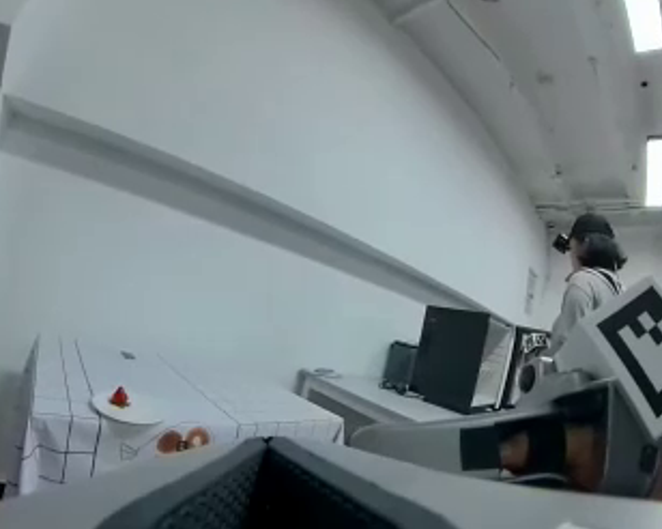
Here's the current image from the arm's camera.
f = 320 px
[request] Find the depth of the surface at (93, 188).
[reply] 93.2 centimetres
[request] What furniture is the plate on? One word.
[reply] Table
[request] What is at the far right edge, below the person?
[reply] It is a white panel with a black and white square marker pattern.
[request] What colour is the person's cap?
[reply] Black
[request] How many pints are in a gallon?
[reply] There are eight pints in a gallon.
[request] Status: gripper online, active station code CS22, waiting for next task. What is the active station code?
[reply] The active station code is CS22.
